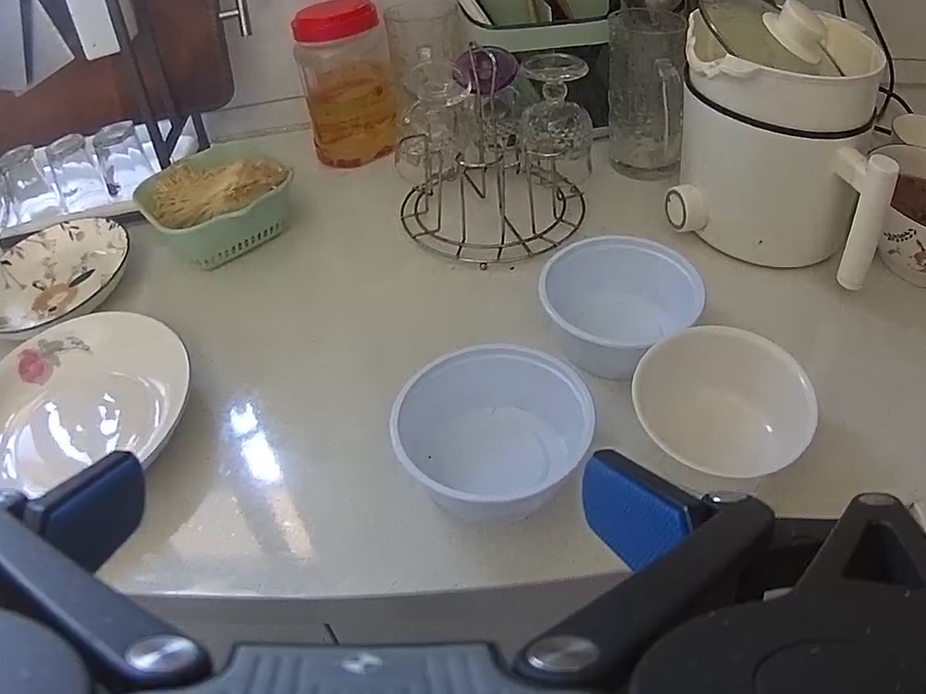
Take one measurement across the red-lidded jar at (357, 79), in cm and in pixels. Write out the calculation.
Actual size ≈ 9.4 cm
Opposite edges: (304, 91), (391, 72)
Size in pixels = √((391 − 304)² + (91 − 72)²) = 89 px
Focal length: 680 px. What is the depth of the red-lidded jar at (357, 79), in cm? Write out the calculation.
Depth = focal length × actual size ÷ size in pixels = 680 × 9.4 ÷ 89 = 71.8 cm
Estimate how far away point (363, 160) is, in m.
0.732
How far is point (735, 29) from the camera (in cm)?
43.0
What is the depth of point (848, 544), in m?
0.065
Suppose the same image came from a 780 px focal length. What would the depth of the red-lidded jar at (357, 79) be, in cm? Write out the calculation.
Depth = focal length × actual size ÷ size in pixels = 780 × 9.4 ÷ 89 = 82.4 cm
